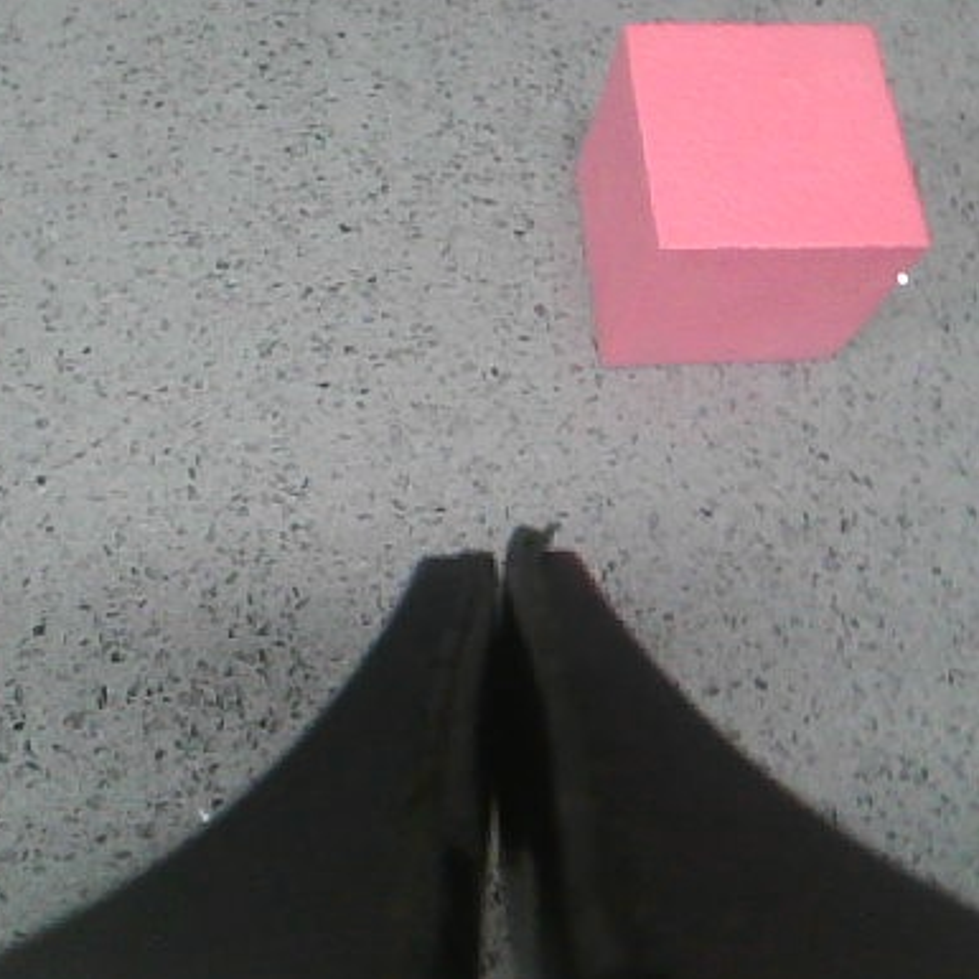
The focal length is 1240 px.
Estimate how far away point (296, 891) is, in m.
0.07
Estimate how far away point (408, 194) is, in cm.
32.0
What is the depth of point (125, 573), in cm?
27.0
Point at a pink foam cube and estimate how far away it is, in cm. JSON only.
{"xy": [756, 225], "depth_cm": 26.0}
